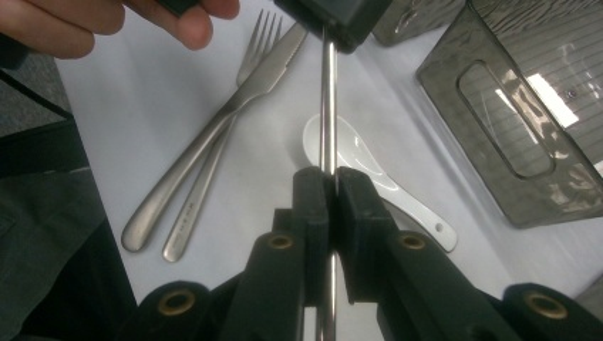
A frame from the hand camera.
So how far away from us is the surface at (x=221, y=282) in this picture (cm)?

19.4 centimeters

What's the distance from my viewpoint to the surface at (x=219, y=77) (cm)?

23.7 centimeters

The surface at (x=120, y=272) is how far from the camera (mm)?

223 millimeters

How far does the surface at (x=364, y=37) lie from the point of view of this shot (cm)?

9.5 centimeters

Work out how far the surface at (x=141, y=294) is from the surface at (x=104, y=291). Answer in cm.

6.0 centimeters

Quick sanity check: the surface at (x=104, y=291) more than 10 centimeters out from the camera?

yes

